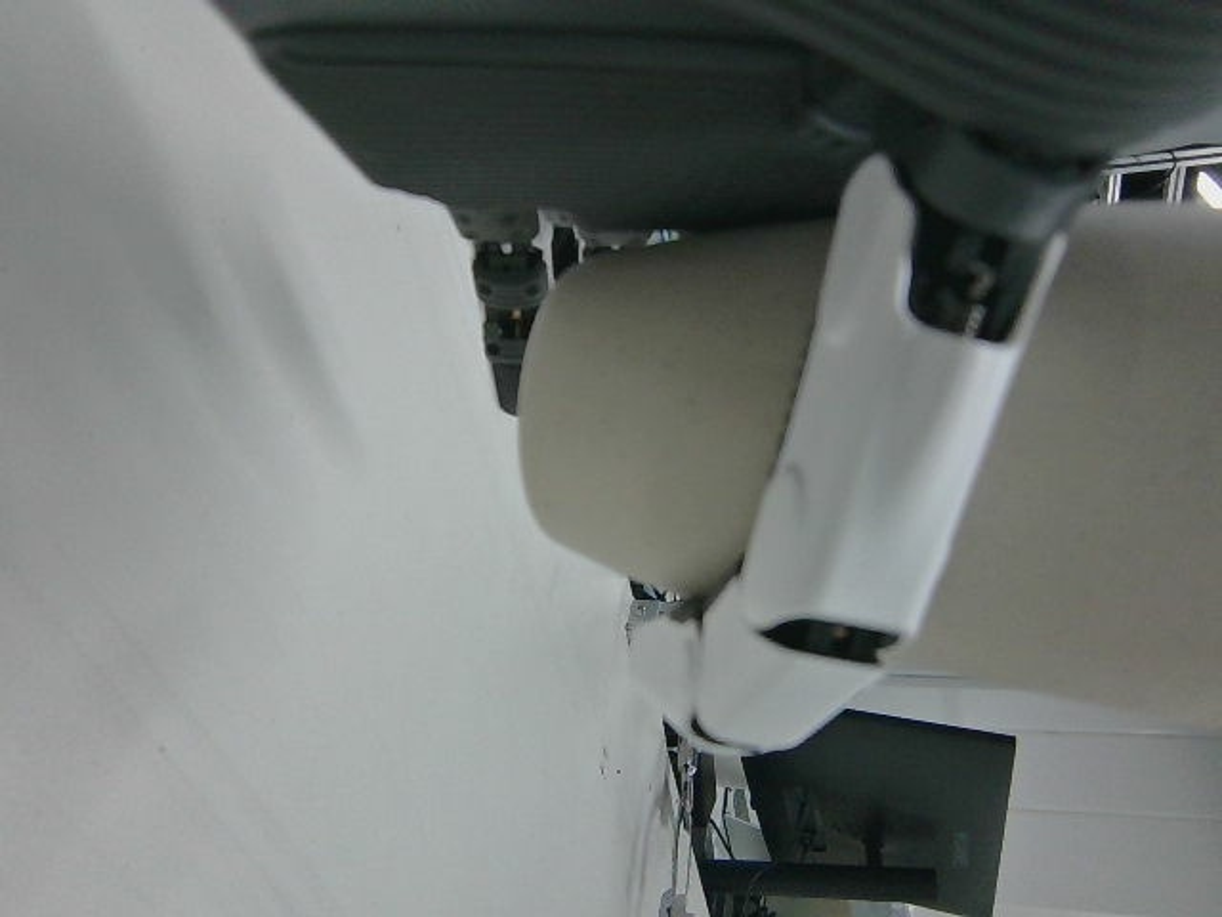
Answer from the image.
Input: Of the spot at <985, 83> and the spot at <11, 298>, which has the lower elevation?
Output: spot at <11, 298>
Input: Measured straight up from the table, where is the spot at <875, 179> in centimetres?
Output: 20.1
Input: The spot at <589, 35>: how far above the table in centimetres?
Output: 17.9
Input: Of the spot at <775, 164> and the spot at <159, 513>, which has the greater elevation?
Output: spot at <775, 164>
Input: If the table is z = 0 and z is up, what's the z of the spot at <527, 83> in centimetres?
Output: 17.2
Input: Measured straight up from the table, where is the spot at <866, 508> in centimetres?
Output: 19.9
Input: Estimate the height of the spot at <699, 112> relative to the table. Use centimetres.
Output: 18.6
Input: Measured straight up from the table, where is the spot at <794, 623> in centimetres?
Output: 19.2
